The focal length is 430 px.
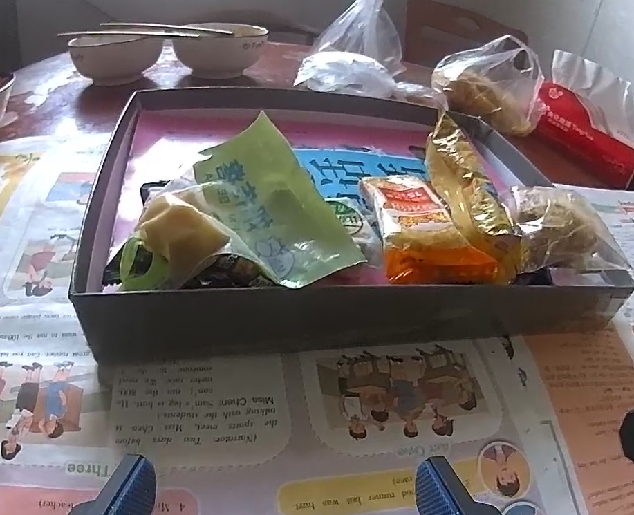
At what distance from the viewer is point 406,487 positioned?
0.139m

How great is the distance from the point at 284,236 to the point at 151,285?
0.053m

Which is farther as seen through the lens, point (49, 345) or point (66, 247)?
point (66, 247)

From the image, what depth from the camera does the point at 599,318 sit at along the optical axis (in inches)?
8.86

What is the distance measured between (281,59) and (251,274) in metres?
0.522

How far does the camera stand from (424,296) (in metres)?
0.169

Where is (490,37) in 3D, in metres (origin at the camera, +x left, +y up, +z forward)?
(-0.540, 0.718, 1.143)

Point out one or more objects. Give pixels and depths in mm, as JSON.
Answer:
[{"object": "green pack", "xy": [277, 200], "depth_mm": 171}, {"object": "shallow dark box", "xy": [298, 318], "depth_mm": 162}, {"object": "red tissue pack", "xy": [588, 130], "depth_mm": 483}]

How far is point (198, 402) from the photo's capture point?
15.1 cm

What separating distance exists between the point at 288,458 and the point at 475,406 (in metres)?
0.088

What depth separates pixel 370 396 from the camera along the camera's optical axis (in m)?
0.168

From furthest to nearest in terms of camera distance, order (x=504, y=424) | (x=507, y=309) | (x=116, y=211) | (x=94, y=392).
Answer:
(x=116, y=211) → (x=507, y=309) → (x=504, y=424) → (x=94, y=392)

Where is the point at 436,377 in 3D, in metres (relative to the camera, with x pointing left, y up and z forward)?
(-0.054, -0.052, 0.181)

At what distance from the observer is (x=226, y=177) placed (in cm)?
17.6

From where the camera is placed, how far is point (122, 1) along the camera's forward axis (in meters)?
1.013

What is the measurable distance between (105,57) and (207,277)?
1.240 feet

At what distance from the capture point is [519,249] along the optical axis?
0.574ft
